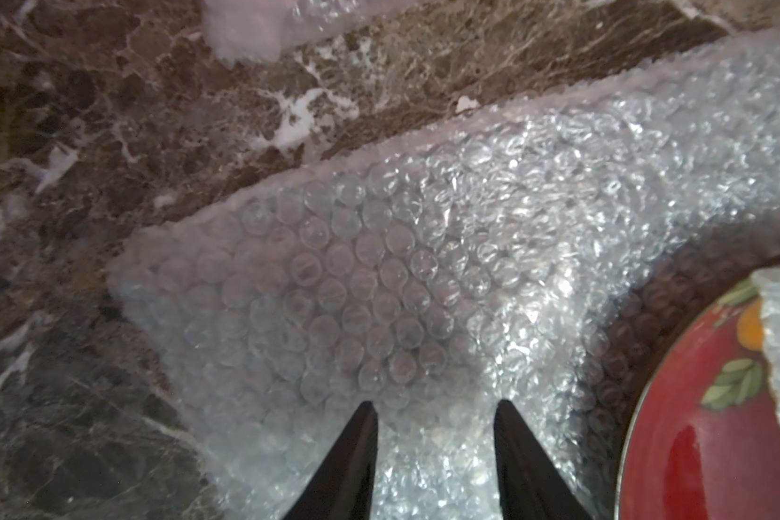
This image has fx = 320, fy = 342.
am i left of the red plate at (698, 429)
Yep.
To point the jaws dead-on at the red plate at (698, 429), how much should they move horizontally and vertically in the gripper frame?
100 mm right and 27 mm down.
